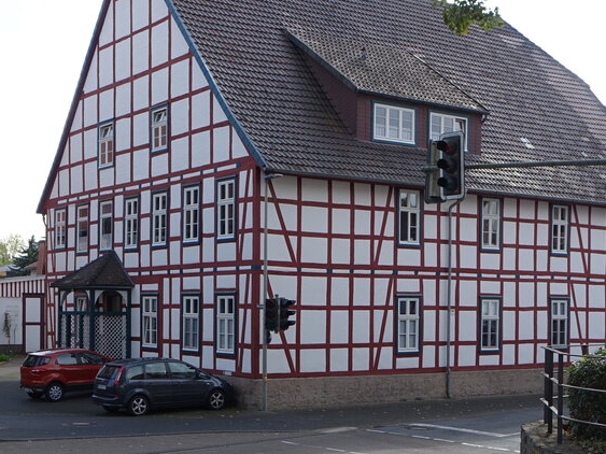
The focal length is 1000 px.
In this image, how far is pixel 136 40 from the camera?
3172cm

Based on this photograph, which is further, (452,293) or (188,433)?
(452,293)

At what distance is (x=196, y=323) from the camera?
94.3ft

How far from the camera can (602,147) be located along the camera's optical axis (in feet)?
124

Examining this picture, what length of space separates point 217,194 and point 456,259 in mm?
8007

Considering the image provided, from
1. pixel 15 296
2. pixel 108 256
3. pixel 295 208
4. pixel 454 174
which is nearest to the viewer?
pixel 454 174

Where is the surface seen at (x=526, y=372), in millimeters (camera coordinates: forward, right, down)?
(33063, 7173, 4731)

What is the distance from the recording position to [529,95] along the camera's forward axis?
37398 mm

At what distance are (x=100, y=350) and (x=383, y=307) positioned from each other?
9.69 meters

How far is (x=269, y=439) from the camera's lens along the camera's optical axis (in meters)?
21.1

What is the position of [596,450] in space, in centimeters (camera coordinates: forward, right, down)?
(957, 273, 209)

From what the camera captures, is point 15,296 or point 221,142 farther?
point 15,296

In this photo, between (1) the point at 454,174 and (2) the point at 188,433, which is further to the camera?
(2) the point at 188,433

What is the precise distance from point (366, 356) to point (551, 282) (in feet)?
28.2

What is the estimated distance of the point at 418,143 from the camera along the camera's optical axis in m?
30.9

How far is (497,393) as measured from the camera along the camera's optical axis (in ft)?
105

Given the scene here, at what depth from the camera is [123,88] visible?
32.5 m

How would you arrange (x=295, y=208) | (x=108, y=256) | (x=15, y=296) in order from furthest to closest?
(x=15, y=296)
(x=108, y=256)
(x=295, y=208)

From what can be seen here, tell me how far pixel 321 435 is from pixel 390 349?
780 cm

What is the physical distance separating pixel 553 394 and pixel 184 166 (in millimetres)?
19432

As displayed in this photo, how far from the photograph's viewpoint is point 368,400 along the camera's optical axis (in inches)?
1131

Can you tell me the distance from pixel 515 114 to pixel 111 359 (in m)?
15.9

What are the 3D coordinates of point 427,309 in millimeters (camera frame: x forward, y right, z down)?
(30404, 3686, 2474)
